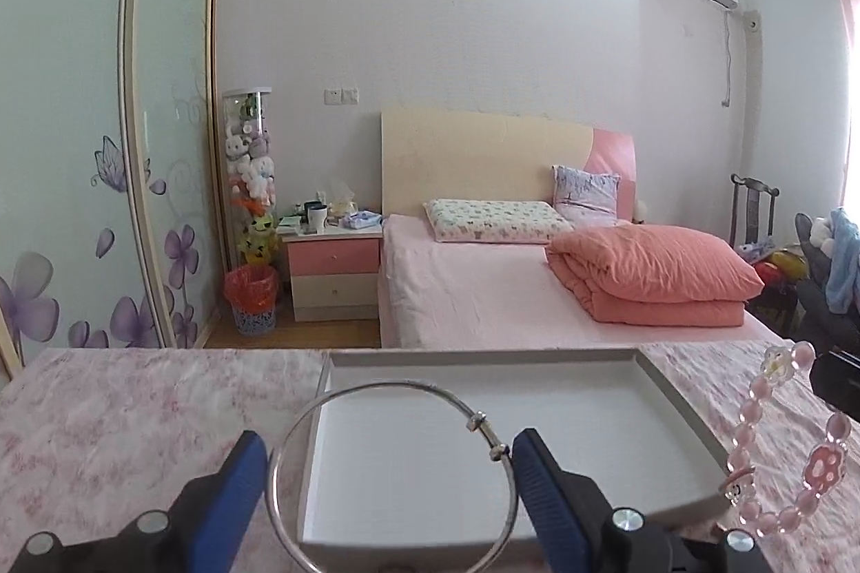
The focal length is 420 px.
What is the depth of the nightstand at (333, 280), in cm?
209.1
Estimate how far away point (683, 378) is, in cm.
40.1
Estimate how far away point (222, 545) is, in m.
0.077
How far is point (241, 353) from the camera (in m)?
0.458
